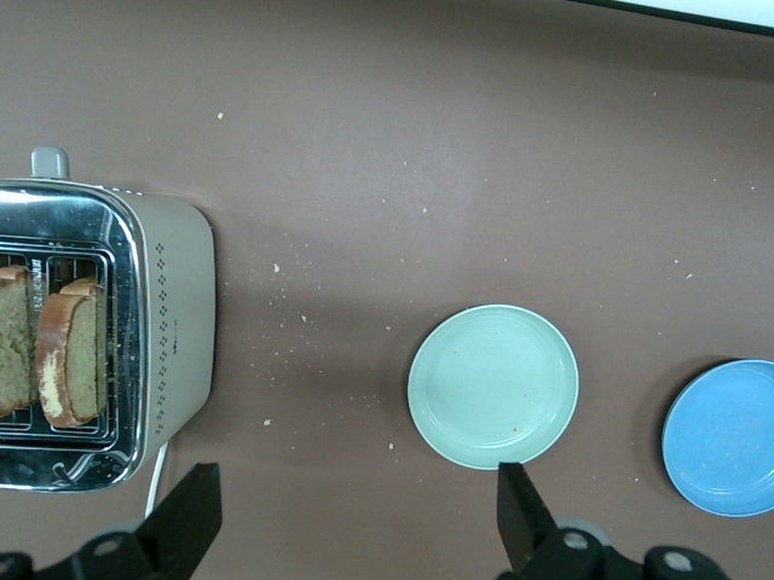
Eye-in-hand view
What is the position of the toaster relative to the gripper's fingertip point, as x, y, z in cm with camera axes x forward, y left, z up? (20.1, 18.1, 9.9)
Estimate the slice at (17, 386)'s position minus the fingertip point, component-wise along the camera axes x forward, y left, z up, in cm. (18.2, 26.8, -0.5)
